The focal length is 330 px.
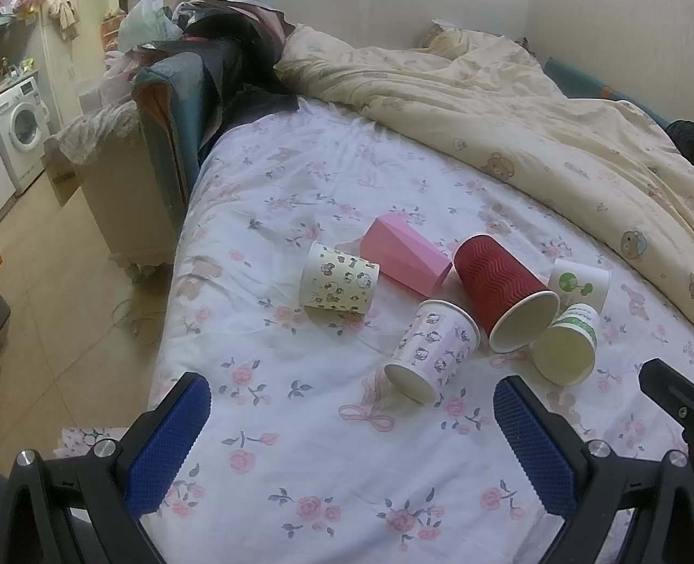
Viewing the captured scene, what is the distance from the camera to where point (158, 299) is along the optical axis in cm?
95.0

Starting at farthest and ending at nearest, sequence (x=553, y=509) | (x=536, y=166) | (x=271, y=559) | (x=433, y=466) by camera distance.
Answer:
(x=536, y=166), (x=433, y=466), (x=271, y=559), (x=553, y=509)

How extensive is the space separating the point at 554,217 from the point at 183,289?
0.578 metres

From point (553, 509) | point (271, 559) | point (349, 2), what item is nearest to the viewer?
point (553, 509)

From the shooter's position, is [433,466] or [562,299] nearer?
[433,466]

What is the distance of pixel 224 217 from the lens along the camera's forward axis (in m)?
0.423

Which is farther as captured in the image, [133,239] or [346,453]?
[133,239]

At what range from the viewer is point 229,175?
0.497 meters

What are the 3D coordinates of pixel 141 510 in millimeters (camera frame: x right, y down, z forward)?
(-52, 57, 57)

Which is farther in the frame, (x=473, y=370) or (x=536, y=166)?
(x=536, y=166)

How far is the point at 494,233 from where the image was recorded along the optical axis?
0.472 meters

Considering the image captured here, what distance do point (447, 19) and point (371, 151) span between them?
4.115ft

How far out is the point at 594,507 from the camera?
0.043 metres

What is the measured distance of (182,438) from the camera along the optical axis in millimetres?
87

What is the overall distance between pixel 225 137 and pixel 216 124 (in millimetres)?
41

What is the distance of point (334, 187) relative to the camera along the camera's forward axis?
51.2cm

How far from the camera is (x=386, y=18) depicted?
1.190 m

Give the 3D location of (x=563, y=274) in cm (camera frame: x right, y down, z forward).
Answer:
(27.0, -0.9, 35.4)

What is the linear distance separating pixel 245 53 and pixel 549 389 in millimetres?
1165

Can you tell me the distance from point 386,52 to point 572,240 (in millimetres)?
1115

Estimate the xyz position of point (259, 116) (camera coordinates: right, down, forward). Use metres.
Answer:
(-0.209, -0.391, 0.702)

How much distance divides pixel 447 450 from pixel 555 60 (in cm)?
175.2

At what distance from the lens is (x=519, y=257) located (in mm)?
441
